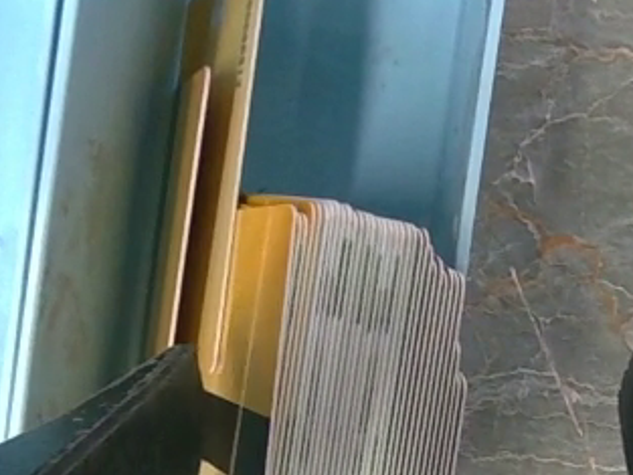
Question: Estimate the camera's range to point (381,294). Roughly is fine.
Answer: 0.14 metres

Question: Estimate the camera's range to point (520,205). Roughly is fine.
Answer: 0.22 metres

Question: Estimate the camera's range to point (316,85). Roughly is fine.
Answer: 0.22 metres

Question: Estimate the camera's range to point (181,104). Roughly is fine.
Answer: 0.20 metres

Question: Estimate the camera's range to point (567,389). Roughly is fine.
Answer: 0.22 metres

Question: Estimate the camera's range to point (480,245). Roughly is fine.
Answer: 0.22 metres

